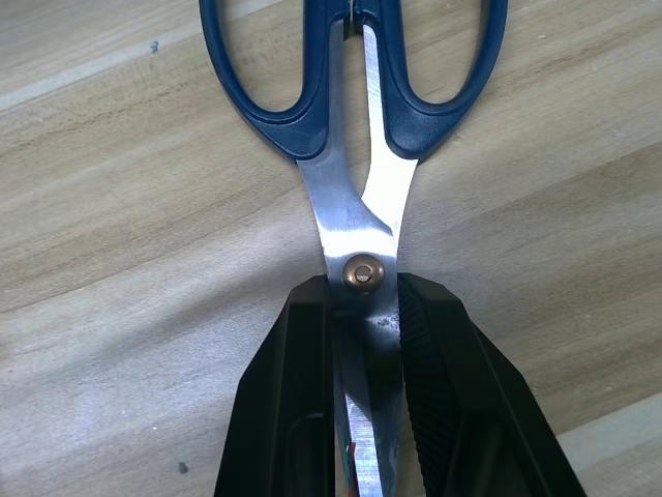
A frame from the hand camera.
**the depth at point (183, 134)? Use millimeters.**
111 mm

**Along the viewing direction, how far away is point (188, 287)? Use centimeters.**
10.7 cm

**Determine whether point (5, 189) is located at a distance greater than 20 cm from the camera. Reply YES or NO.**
NO

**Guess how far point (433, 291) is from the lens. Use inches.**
3.5 in

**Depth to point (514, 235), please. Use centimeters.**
10.4 cm

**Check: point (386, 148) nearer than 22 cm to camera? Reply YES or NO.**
YES

